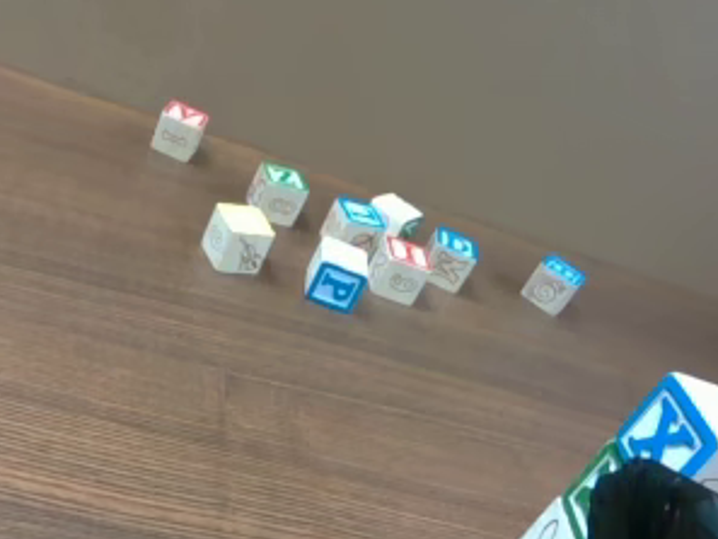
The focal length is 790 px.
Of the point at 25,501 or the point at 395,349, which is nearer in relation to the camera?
the point at 25,501

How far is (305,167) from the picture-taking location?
648 mm

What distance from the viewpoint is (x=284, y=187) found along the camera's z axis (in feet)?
1.737

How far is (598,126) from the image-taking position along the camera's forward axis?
0.676m

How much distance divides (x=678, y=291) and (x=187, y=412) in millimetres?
568

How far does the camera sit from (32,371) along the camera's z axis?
0.327m

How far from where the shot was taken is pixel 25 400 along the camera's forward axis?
312 millimetres

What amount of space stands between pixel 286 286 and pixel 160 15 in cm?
24.1

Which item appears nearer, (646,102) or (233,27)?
(233,27)

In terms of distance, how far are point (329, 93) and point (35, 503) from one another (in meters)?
0.423

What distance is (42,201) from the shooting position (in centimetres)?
43.3

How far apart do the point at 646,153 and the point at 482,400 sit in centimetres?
32.9

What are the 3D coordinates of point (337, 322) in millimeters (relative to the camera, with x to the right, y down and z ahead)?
(-15, 31, 470)

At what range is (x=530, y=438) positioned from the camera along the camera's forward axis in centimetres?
46.5

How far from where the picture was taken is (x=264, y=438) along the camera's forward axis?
0.362 meters

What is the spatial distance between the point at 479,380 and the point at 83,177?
0.900 ft

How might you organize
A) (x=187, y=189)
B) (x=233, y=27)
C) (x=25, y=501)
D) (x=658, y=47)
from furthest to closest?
(x=658, y=47) → (x=233, y=27) → (x=187, y=189) → (x=25, y=501)

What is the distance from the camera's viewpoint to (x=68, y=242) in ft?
1.359

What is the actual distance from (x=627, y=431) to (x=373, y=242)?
0.966 feet

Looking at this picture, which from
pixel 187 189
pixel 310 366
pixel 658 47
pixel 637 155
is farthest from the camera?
pixel 637 155

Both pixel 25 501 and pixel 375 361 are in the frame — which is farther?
pixel 375 361

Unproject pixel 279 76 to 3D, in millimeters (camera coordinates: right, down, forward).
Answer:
(-63, -152, 606)

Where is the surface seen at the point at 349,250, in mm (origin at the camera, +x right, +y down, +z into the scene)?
(-8, -12, 486)
